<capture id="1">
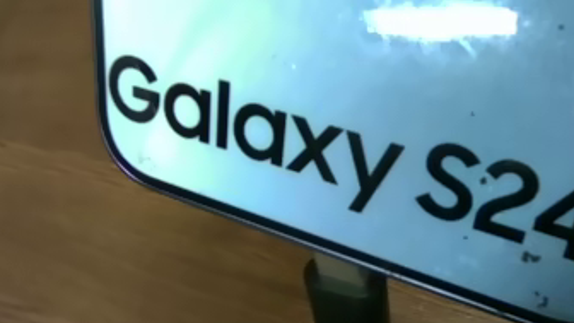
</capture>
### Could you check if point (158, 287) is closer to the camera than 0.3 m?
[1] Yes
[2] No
2

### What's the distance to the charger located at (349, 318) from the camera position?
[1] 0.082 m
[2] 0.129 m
1

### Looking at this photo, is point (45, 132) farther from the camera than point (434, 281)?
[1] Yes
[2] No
1

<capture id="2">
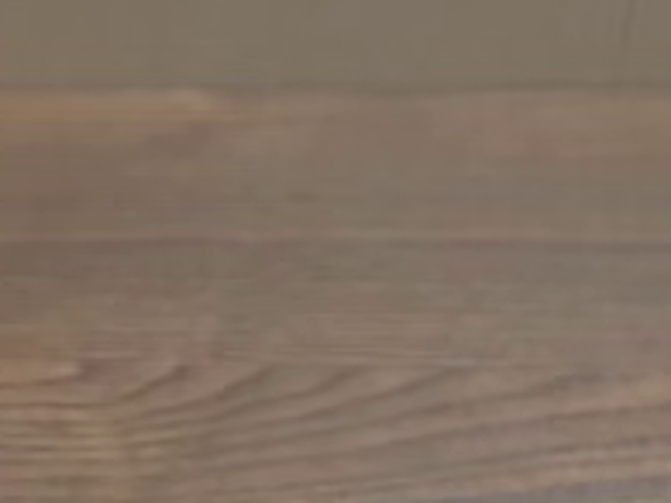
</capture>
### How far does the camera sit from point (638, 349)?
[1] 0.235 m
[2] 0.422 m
2

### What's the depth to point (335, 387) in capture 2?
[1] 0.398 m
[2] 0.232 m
1

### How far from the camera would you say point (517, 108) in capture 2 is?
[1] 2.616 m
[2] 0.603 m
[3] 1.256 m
2

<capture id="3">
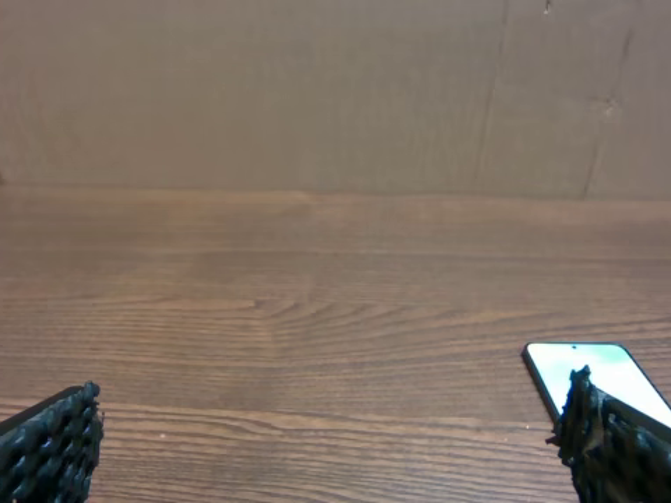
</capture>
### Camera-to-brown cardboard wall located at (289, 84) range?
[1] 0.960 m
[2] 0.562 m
2

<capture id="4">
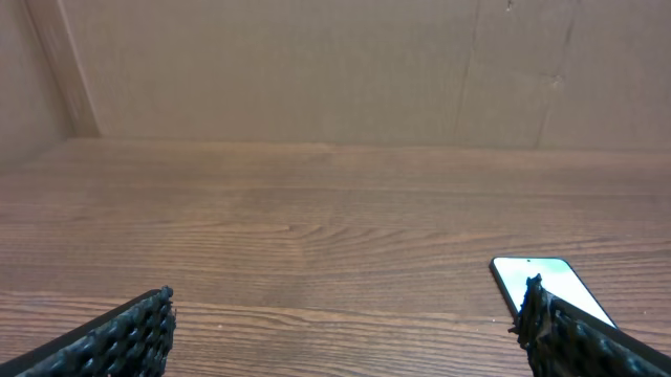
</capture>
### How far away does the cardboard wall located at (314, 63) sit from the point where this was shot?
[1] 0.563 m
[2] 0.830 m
1

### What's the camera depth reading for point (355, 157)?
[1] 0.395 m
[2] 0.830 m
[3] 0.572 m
3

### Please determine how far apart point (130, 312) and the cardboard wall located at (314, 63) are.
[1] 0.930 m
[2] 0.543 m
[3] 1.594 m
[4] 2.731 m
2

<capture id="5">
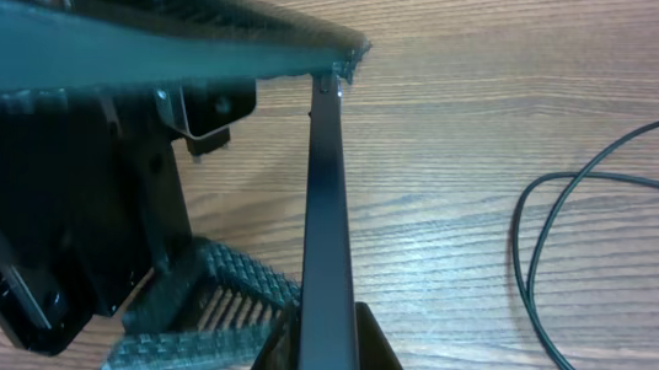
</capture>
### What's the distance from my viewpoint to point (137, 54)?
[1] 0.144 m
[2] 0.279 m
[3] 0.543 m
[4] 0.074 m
4

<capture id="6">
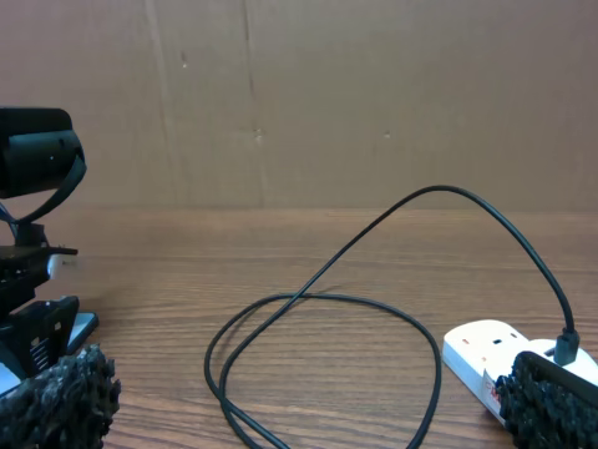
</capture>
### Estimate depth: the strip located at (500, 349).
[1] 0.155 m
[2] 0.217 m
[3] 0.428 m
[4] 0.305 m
4

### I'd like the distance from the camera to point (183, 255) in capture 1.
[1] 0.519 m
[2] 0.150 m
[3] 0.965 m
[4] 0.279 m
1

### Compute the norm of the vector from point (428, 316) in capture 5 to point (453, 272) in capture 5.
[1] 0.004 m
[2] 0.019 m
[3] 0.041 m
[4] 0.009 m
3

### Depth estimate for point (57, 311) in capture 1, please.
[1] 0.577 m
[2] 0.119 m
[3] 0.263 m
1

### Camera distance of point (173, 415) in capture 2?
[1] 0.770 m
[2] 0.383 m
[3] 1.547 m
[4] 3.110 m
2

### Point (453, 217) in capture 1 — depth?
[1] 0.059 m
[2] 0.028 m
1

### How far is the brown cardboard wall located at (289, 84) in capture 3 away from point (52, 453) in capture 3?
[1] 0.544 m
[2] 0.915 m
1

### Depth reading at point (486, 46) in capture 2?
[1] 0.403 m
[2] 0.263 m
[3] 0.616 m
3

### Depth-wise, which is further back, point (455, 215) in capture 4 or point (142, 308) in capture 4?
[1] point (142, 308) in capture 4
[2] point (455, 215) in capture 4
2

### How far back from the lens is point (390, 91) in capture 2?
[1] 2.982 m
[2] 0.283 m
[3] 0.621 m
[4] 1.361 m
3

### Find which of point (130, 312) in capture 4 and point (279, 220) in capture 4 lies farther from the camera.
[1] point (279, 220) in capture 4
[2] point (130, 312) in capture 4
1

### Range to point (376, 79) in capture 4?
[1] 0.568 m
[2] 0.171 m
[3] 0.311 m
1

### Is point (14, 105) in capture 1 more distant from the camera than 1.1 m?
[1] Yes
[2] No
2

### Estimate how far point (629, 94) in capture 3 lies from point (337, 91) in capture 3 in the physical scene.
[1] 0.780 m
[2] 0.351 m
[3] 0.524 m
2

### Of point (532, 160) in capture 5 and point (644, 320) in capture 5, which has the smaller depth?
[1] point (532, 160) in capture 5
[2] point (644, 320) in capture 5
2

